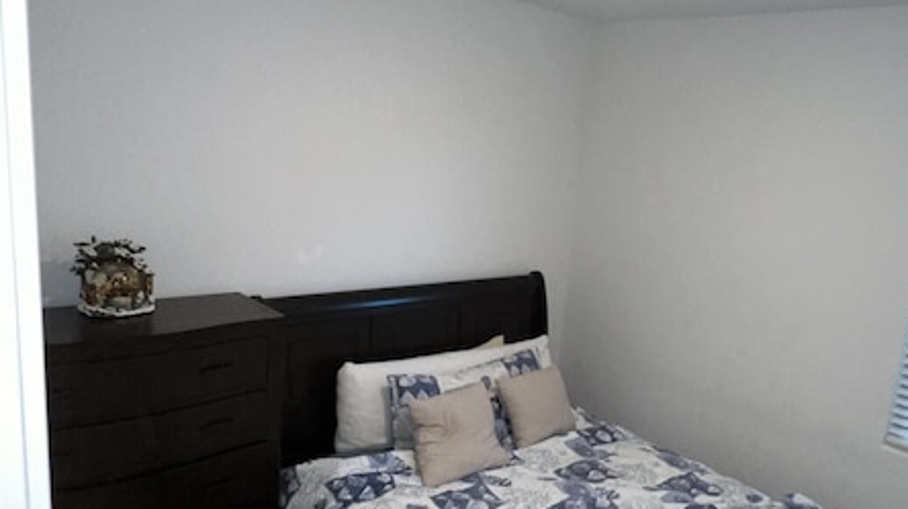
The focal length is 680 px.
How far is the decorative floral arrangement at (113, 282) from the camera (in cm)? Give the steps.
Endpoints: (74, 274), (154, 274)
Actual size ~ 24.9 cm
Size in the image = 154 - 74 = 80 px
Depth = focal length * actual size / size in the image = 680 * 24.9 / 80 = 211.7 cm
